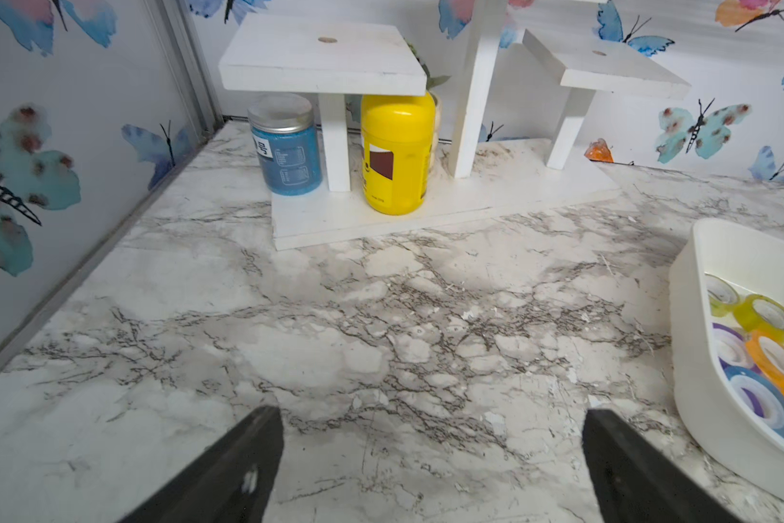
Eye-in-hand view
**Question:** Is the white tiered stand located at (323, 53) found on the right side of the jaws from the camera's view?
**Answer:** No.

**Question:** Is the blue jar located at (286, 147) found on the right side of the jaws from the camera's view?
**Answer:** No.

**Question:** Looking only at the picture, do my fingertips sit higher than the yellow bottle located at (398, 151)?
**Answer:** No.

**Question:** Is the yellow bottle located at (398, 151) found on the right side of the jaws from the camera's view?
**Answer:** No.

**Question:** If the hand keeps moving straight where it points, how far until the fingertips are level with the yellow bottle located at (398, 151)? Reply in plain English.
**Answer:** Around 9.6 inches to go.

